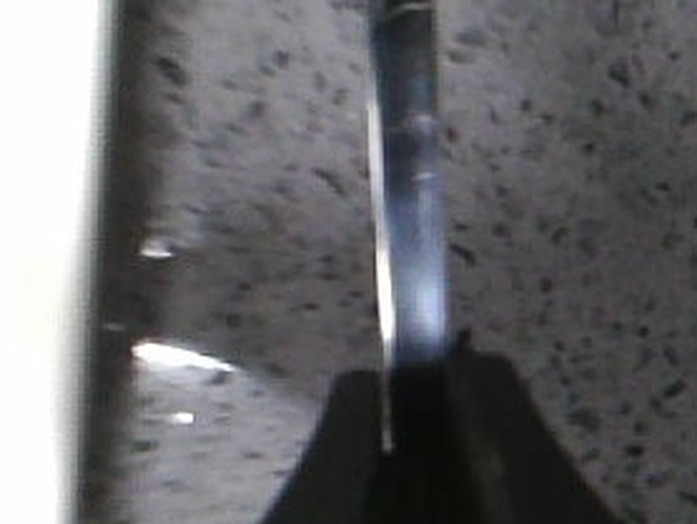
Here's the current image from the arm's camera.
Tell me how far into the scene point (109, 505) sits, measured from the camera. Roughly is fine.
0.17 metres
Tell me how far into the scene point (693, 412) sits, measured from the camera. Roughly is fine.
0.16 metres
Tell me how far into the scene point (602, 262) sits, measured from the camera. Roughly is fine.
0.16 metres
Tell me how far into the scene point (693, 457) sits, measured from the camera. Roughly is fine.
0.16 metres
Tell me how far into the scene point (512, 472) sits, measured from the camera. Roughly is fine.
0.09 metres
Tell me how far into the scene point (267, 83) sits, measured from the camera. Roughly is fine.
0.16 metres
